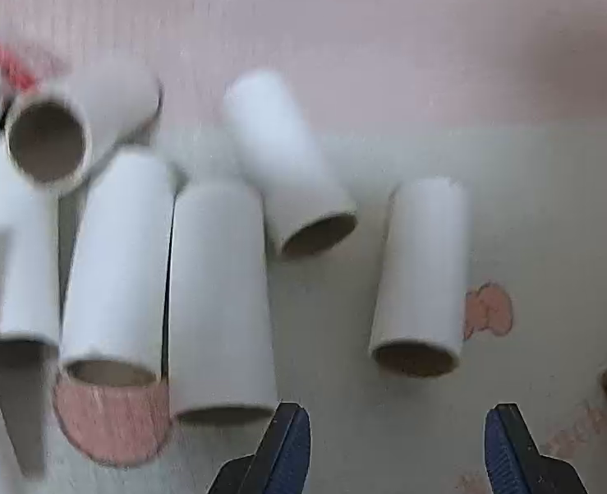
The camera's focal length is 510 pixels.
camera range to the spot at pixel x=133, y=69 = 23.9 cm.
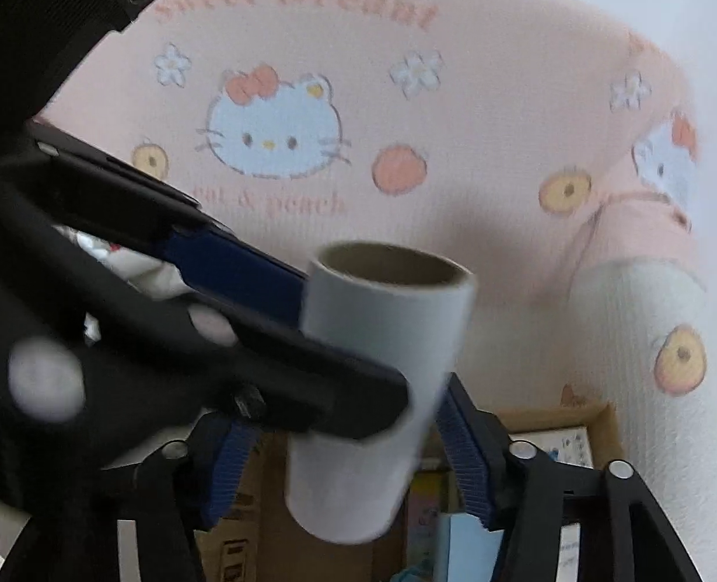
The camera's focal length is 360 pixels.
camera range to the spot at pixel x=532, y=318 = 40.9 cm.
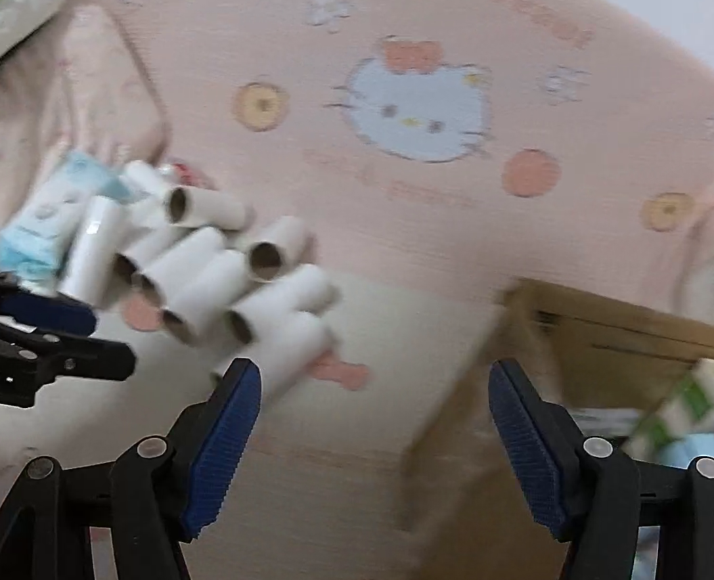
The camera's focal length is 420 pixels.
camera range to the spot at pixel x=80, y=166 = 37.5 cm.
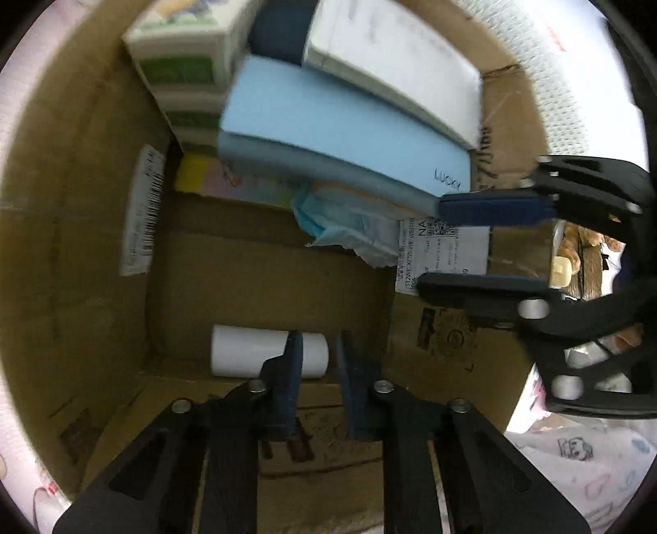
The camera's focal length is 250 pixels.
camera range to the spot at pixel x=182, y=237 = 19.1 cm.
